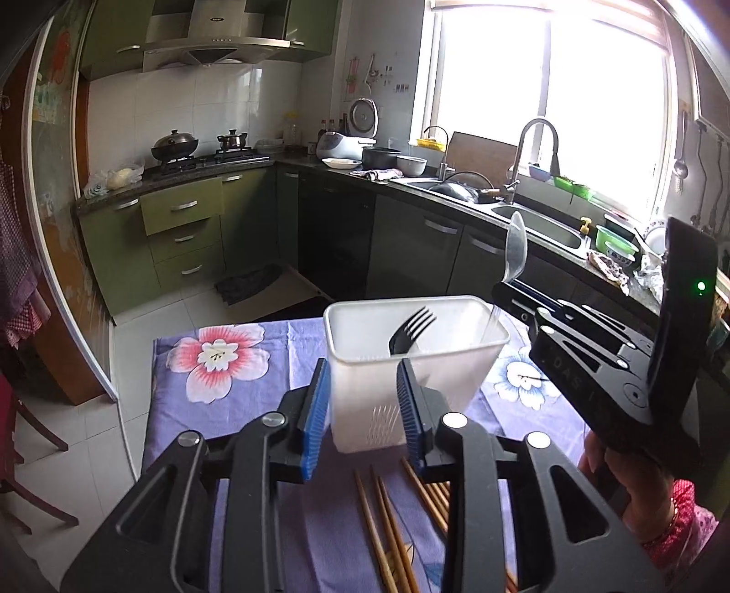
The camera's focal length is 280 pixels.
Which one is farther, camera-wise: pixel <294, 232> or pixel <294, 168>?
pixel <294, 232>
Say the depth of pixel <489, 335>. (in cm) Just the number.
23
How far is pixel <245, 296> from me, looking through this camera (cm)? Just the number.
166
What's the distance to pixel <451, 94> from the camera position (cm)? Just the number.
128
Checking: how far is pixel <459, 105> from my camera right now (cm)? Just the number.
128
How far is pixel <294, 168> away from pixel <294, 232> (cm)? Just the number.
40
